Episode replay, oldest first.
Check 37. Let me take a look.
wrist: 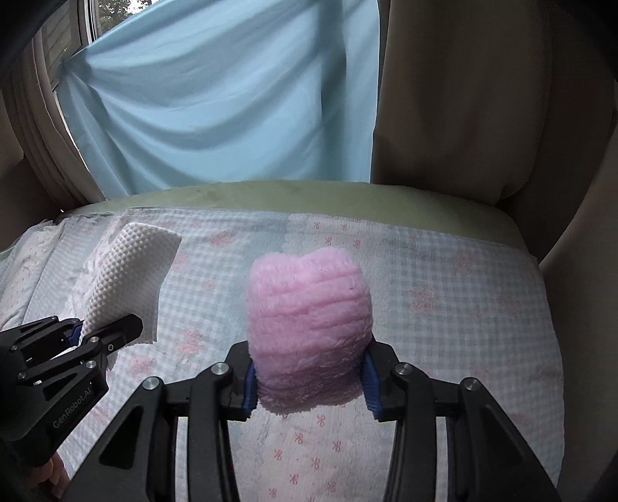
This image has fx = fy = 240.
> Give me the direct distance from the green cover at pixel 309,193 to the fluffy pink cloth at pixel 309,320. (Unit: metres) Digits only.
0.426
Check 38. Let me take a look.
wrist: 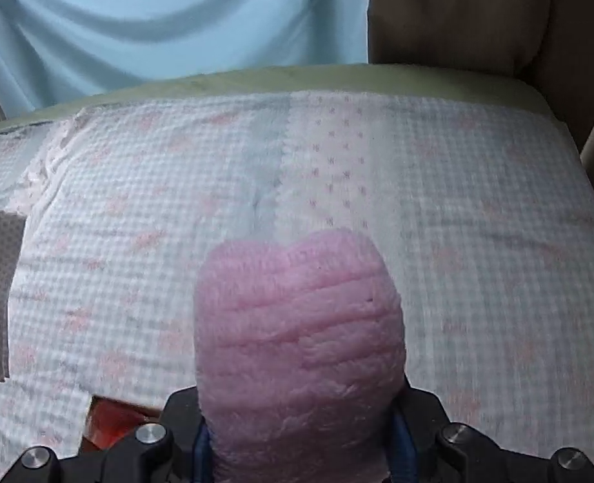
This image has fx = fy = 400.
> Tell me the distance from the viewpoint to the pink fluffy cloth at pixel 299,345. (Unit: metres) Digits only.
0.087
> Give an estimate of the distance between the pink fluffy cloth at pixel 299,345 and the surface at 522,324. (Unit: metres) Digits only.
0.449
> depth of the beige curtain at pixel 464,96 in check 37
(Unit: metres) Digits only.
0.275
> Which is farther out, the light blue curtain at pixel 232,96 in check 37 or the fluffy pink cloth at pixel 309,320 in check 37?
light blue curtain
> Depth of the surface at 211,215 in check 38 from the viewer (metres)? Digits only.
0.577
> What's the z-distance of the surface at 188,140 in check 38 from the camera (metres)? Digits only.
0.676
